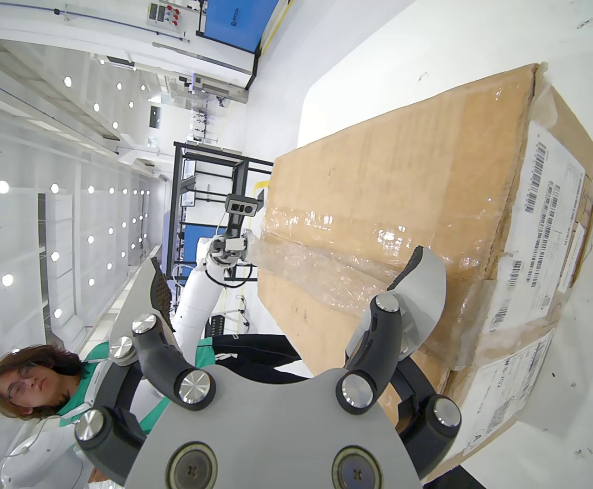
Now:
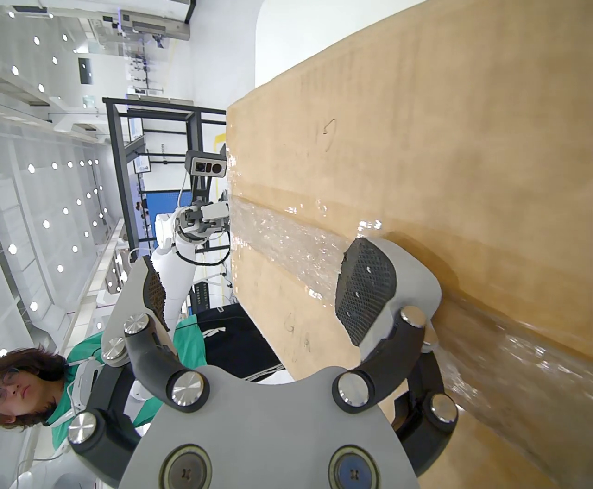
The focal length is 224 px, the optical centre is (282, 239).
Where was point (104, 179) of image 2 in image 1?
[151, 209]
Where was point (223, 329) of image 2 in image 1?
[235, 355]
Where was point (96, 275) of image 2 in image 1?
[121, 294]
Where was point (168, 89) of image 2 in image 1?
[222, 140]
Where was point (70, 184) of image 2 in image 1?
[120, 209]
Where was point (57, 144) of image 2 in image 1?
[118, 173]
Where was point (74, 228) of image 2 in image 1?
[114, 247]
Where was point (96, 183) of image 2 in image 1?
[142, 211]
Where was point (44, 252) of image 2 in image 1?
[81, 264]
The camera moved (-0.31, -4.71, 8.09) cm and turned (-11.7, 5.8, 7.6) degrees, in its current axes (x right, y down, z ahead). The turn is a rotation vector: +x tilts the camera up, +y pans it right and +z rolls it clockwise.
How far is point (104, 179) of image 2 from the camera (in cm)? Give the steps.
Same point in image 1: (151, 209)
Lens distortion: small
Without the rotation = (151, 209) rotated by (11.7, -5.8, -7.6) degrees = (105, 178)
Shift in x = 105 - 104 = 1 px, too small to triangulate
Estimated depth ~ 509.6 cm
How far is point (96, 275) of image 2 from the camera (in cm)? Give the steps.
Same point in image 1: (121, 294)
Lens distortion: small
Without the rotation = (121, 294) rotated by (11.7, -5.8, -7.6) degrees = (98, 273)
Shift in x = 98 - 96 = 2 px, too small to triangulate
Estimated depth ~ 481.5 cm
